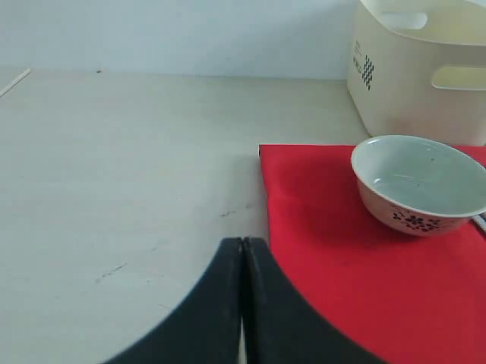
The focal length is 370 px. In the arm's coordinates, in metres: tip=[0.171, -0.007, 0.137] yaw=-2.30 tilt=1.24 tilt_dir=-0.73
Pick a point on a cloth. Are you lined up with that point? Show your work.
Cloth: pixel (365, 288)
Going straight down, the gripper lands: below the picture
Offset right in the picture ≈ 0.103 m
Offset up in the picture ≈ 0.101 m
Picture right, in the arm's axes = (cos(yaw), sin(yaw)) = (cos(-2.30), sin(-2.30)) = (-0.666, -0.746)
Picture up, in the arm's axes = (-sin(yaw), cos(yaw)) = (0.746, -0.666)
Move = offset right × picture right + offset up × picture up = 0.103 × (-0.666, -0.746) + 0.101 × (0.746, -0.666) = (0.007, -0.144) m
New position = tip + move = (0.171, -0.007) + (0.007, -0.144) = (0.178, -0.151) m
Distance to move = √(0.007² + (-0.144)²) = 0.144 m
Lined up (within 0.02 m)? 0.144 ≥ 0.02, so no
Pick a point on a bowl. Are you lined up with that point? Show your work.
Bowl: pixel (421, 186)
Going straight down, the gripper lands: below the picture
Offset right in the picture ≈ 0.189 m
Offset up in the picture ≈ 0.217 m
Picture right, in the arm's axes = (cos(yaw), sin(yaw)) = (cos(-2.30), sin(-2.30)) = (-0.666, -0.746)
Picture up, in the arm's axes = (-sin(yaw), cos(yaw)) = (0.746, -0.666)
Move = offset right × picture right + offset up × picture up = 0.189 × (-0.666, -0.746) + 0.217 × (0.746, -0.666) = (0.036, -0.286) m
New position = tip + move = (0.171, -0.007) + (0.036, -0.286) = (0.207, -0.293) m
Distance to move = √(0.036² + (-0.286)²) = 0.288 m
Lined up (within 0.02 m)? 0.288 ≥ 0.02, so no
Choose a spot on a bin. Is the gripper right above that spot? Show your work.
Bin: pixel (425, 76)
Going straight down, the gripper lands: below the picture
Offset right in the picture ≈ 0.202 m
Offset up in the picture ≈ 0.312 m
Picture right, in the arm's axes = (cos(yaw), sin(yaw)) = (cos(-2.30), sin(-2.30)) = (-0.666, -0.746)
Picture up, in the arm's axes = (-sin(yaw), cos(yaw)) = (0.746, -0.666)
Move = offset right × picture right + offset up × picture up = 0.202 × (-0.666, -0.746) + 0.312 × (0.746, -0.666) = (0.098, -0.358) m
New position = tip + move = (0.171, -0.007) + (0.098, -0.358) = (0.269, -0.365) m
Distance to move = √(0.098² + (-0.358)²) = 0.371 m
Lined up (within 0.02 m)? 0.371 ≥ 0.02, so no
